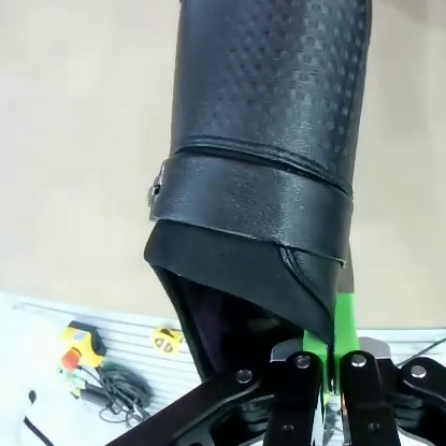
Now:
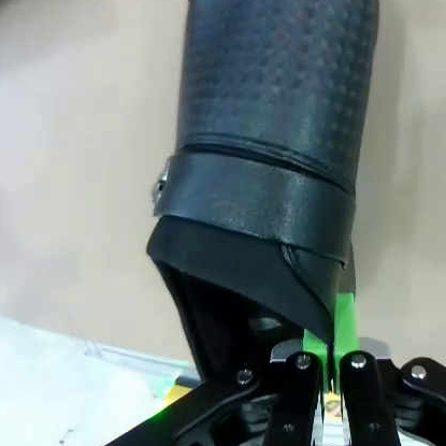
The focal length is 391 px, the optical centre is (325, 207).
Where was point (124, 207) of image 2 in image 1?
[6, 212]
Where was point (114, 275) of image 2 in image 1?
[8, 249]
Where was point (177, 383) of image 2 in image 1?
[72, 326]
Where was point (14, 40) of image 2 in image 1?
out of view
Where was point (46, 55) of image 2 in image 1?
out of view
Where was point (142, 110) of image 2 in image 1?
[5, 162]
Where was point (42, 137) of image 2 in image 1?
out of view
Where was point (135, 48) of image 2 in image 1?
out of view
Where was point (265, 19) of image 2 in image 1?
moved
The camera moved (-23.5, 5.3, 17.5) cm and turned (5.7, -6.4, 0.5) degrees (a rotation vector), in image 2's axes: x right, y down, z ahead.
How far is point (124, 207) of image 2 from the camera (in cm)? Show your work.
Match in image 1: (6, 212)
Lens distortion: too large to triangulate
Depth by eye ≈ 27.8 cm
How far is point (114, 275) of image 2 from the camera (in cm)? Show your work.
Match in image 1: (8, 249)
Lens distortion: too large to triangulate
Depth by eye ≈ 31.1 cm
